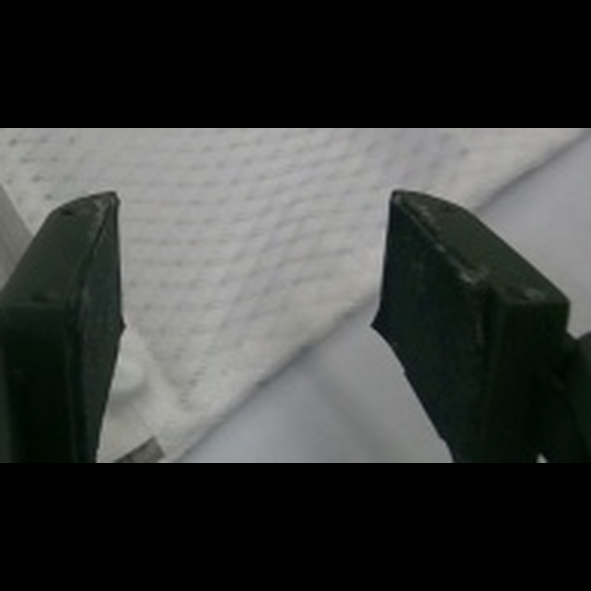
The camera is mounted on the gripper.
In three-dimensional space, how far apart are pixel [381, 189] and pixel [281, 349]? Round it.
5 centimetres
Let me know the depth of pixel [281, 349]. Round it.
16 centimetres
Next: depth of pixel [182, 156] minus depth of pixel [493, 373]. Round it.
10 centimetres
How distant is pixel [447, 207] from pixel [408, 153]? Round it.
8 centimetres
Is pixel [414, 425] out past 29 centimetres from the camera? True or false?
False
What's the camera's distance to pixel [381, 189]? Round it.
17 centimetres
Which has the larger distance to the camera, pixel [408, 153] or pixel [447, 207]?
Pixel [408, 153]
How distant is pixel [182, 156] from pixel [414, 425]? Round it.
10 centimetres
